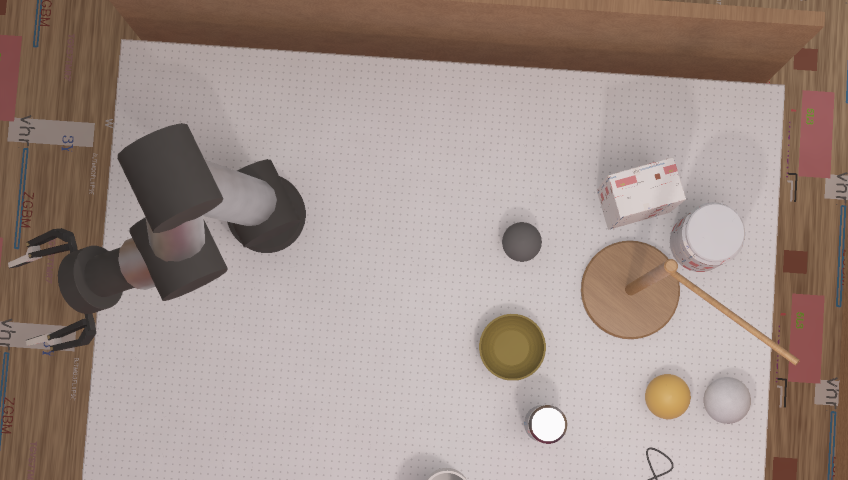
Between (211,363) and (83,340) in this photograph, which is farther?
(211,363)

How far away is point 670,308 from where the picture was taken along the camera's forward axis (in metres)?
2.48

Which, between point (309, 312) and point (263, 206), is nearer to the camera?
point (263, 206)

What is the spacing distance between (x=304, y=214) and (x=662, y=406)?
1.902ft

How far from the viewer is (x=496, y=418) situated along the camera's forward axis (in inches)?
97.72

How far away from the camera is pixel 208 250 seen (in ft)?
6.68

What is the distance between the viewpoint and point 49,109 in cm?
323.8

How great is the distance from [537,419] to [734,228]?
376 millimetres

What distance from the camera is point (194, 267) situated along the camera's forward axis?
2017mm

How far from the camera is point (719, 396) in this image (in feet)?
7.94

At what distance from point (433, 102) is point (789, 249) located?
3.204 feet

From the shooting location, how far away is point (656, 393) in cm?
242.7

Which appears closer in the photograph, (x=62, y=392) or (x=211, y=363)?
(x=211, y=363)

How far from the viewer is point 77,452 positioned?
317.6 cm

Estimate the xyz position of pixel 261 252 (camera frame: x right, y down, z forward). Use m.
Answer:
(-0.236, 0.018, 2.497)

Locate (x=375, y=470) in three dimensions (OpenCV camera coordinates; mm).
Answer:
(-70, 332, 2476)

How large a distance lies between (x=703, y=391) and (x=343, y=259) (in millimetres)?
555
